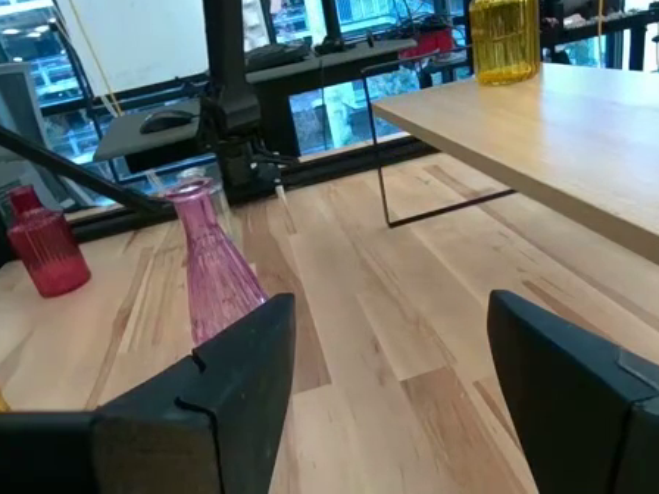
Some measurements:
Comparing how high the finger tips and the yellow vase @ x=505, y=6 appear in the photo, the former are lower.
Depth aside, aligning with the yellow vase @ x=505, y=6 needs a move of 5 inches to the right and 4 inches up.
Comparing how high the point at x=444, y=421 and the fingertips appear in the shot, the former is lower.
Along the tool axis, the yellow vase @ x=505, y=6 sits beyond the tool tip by 14 inches.
